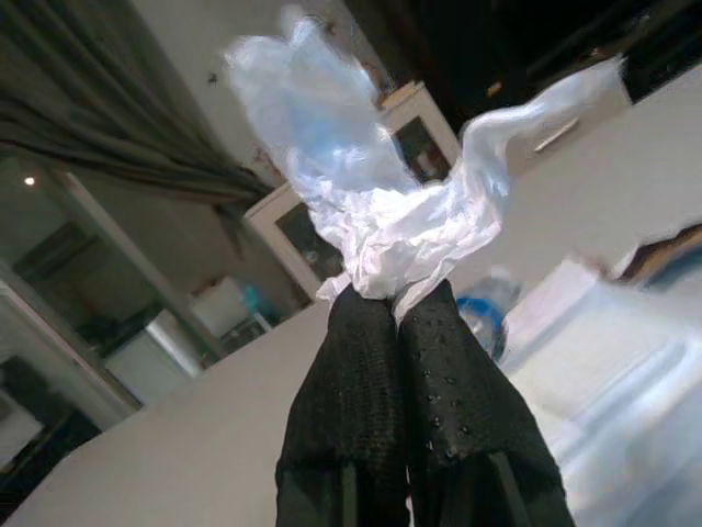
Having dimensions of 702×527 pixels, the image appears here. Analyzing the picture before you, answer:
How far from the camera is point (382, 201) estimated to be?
0.107m

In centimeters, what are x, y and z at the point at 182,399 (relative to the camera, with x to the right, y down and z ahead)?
(-29.6, 23.1, 76.2)

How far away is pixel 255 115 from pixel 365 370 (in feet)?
0.256

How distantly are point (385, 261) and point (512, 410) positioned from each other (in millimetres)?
38

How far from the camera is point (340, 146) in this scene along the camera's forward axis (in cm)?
11.7

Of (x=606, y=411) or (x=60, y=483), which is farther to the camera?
(x=60, y=483)

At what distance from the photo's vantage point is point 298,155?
0.117 metres

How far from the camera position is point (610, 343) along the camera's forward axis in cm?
25.0

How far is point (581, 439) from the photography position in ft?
0.712

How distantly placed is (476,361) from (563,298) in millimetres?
280

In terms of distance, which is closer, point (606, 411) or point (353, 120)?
point (353, 120)

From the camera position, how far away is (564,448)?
0.219m

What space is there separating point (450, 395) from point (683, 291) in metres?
0.311

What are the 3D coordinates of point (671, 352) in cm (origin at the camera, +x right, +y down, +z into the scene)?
(16.4, 4.6, 22.8)

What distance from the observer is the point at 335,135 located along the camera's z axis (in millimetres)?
117

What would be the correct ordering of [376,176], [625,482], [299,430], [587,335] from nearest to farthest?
[299,430] → [376,176] → [625,482] → [587,335]

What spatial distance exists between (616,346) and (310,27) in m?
0.231

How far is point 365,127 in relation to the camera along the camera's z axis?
11.7 centimetres

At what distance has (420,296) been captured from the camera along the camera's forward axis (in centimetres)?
8.3

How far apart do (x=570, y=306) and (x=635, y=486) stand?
0.129 metres

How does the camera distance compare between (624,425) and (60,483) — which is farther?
(60,483)

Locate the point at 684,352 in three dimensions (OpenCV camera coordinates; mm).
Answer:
(172, 46, 229)

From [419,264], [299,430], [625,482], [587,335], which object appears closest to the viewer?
[299,430]
